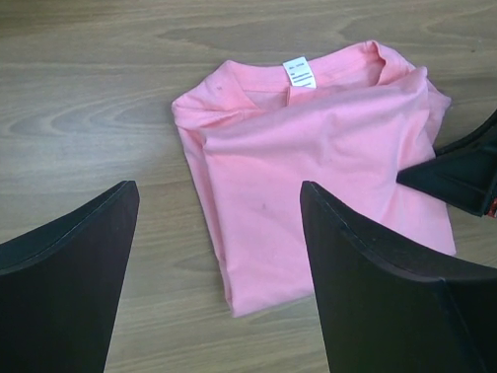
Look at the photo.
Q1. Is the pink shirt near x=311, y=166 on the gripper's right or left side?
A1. Right.

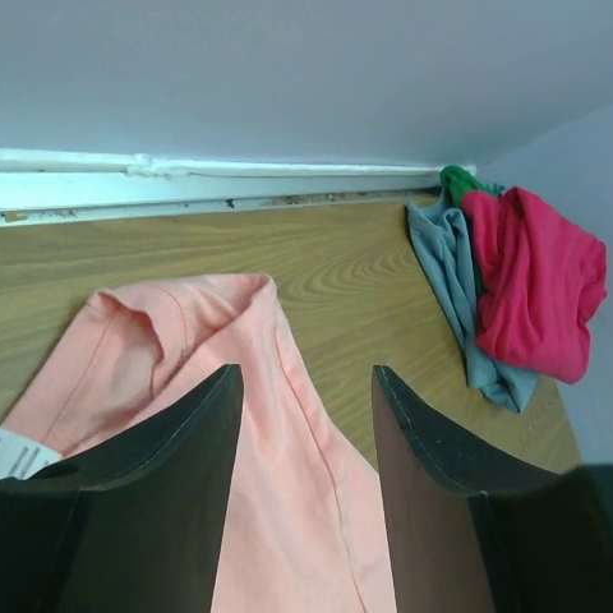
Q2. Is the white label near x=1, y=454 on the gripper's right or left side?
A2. Left.

